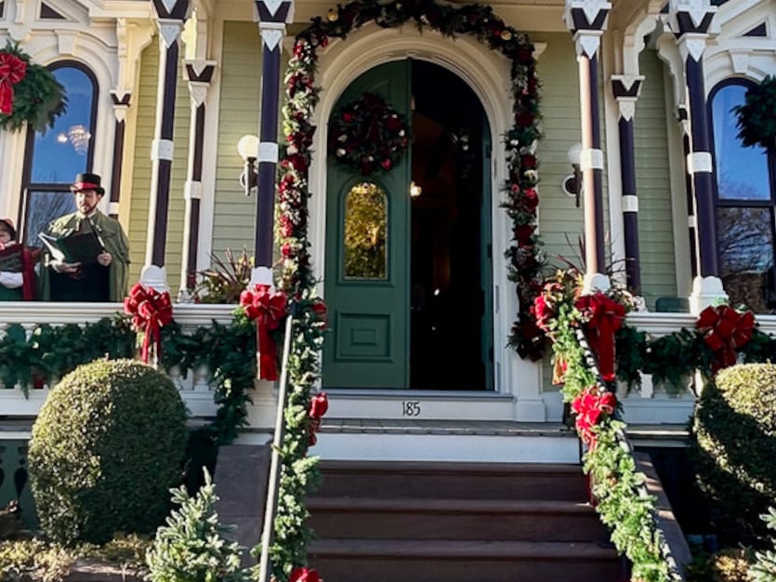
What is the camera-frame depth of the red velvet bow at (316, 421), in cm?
698.4
